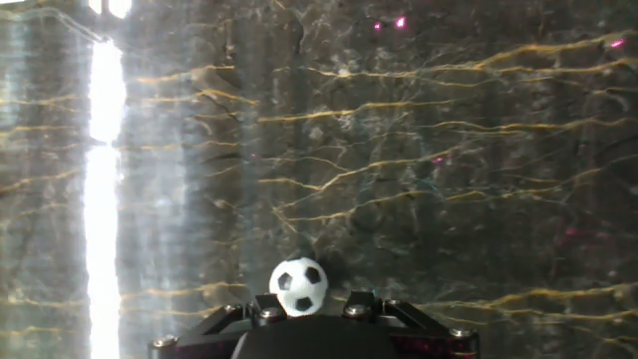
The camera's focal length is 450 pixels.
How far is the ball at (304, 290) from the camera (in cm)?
26.7
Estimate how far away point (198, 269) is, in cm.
31.1
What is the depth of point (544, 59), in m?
0.271
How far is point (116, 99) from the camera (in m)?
0.318
